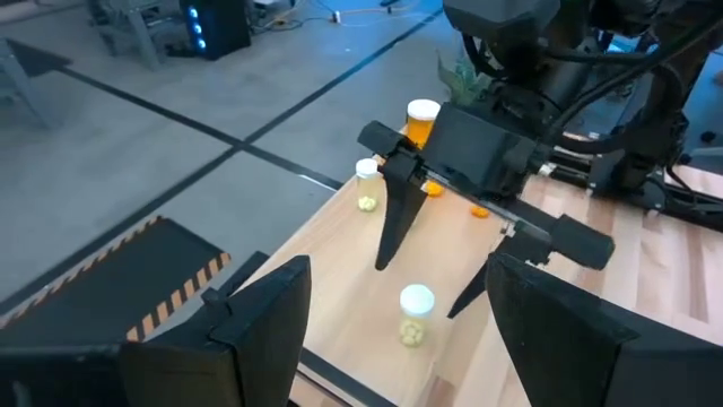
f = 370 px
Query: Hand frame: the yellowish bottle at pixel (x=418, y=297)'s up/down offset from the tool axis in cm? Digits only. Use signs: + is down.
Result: 11.0
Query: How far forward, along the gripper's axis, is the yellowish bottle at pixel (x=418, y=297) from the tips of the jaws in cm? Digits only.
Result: 15.0
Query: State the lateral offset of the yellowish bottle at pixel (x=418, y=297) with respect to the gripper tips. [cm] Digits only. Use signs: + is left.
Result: -3.1
